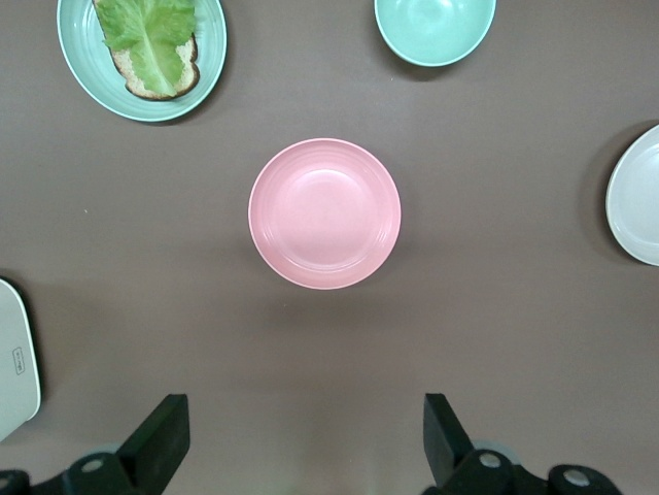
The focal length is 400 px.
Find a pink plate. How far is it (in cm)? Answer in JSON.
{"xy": [323, 201], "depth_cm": 53.5}
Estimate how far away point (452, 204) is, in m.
0.538
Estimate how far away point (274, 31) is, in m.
0.492
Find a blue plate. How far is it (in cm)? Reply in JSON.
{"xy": [430, 33], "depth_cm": 47.8}
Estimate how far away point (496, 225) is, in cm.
54.4
